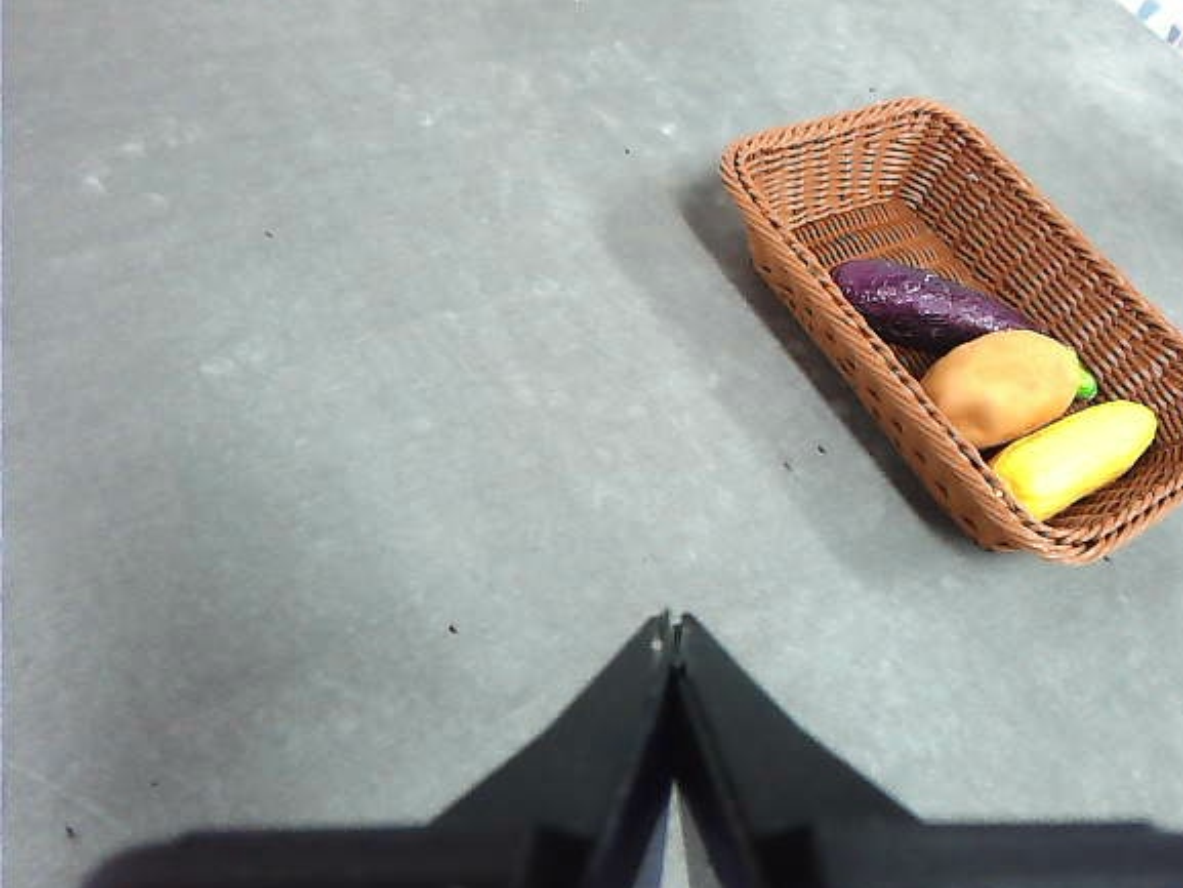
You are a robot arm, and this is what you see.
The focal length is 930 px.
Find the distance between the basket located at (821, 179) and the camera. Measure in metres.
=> 0.578 metres
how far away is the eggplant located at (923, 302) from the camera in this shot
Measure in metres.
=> 0.516 metres
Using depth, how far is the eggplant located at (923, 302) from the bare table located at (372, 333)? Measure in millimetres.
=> 295 millimetres
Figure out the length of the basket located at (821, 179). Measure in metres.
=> 0.295 metres
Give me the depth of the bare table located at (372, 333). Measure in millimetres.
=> 469 millimetres
